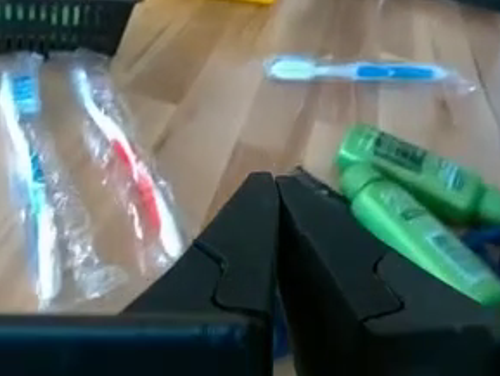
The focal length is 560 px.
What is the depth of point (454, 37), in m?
0.561
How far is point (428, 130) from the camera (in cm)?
40.1
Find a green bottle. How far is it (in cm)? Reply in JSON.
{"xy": [388, 212], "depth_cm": 27.8}
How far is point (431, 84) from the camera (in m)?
0.465
